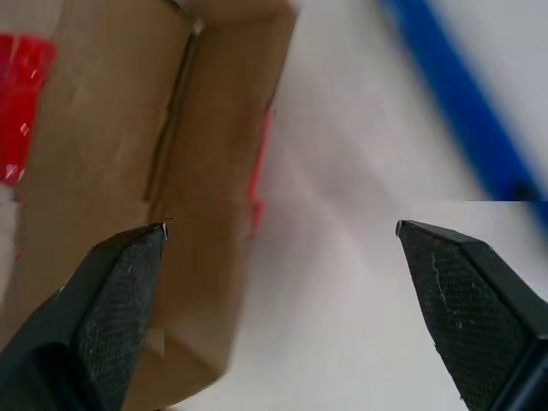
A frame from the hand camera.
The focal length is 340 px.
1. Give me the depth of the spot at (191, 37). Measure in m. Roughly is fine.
0.16 m
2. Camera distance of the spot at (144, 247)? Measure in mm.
83 mm
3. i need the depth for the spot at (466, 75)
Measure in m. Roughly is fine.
0.13 m
